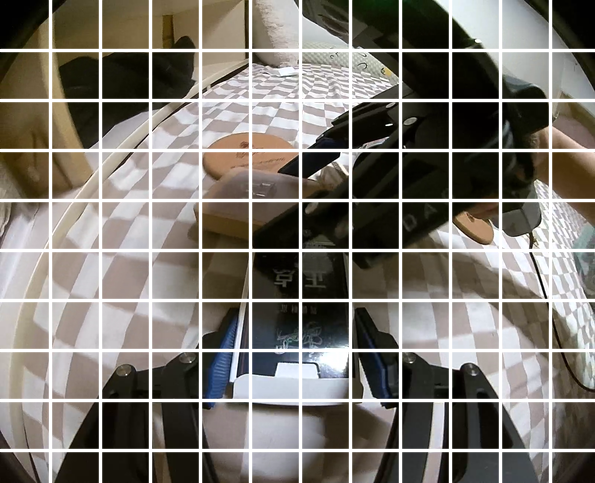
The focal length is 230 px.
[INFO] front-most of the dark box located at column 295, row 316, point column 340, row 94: The dark box located at column 295, row 316
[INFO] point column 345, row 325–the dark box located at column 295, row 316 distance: 2.5 cm
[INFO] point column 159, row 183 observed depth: 17.8 cm
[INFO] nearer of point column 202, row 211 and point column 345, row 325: Point column 345, row 325
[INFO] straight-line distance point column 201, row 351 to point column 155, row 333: 4.5 cm
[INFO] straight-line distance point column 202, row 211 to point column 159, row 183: 9.4 cm
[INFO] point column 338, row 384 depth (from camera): 8.9 cm
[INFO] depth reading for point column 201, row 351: 8.2 cm
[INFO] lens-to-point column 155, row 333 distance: 10.5 cm
